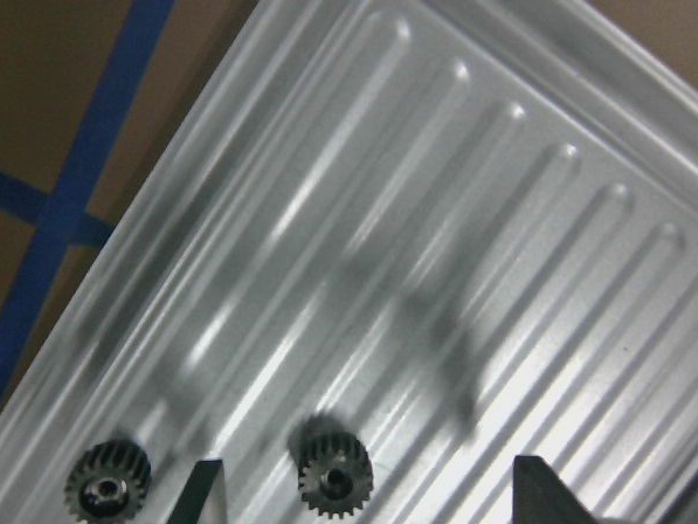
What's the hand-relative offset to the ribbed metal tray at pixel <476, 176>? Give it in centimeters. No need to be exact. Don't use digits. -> Right three centimetres, then up nine centimetres, then forward zero centimetres
